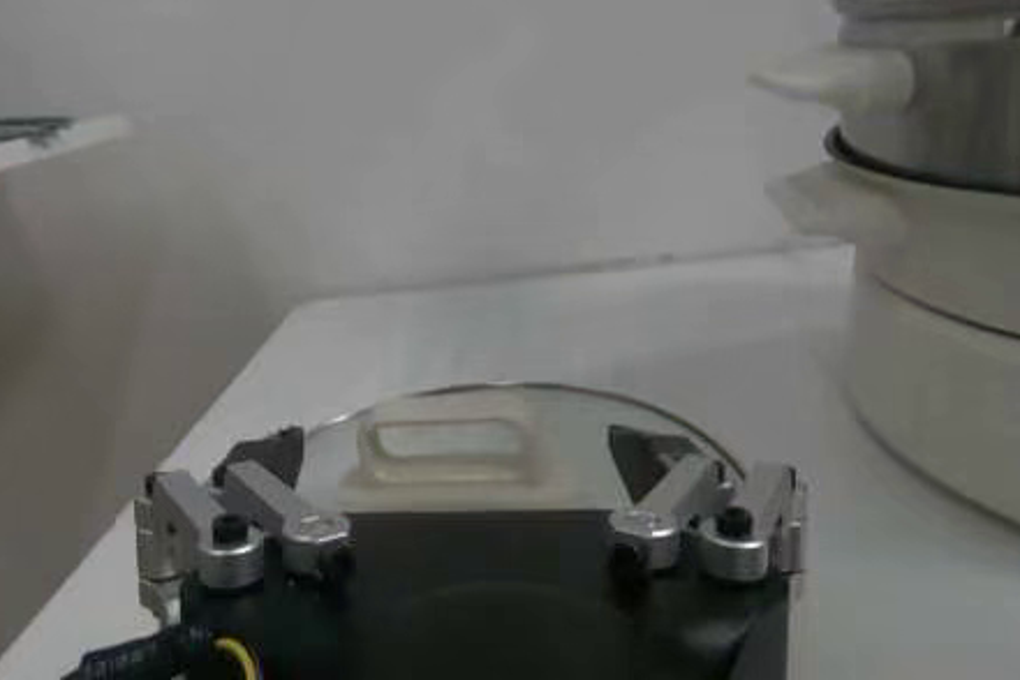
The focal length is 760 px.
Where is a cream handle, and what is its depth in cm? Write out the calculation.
Location: (856, 82)
Endpoints: (750, 79), (914, 79)
Size in pixels = 914 - 750 = 164 px
True size: about 6.9 cm
Distance from the camera = focal length * true size / size in pixels = 760 * 6.9 / 164 = 32.0 cm
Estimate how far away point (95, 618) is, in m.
0.35
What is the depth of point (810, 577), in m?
0.30
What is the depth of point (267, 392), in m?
0.55
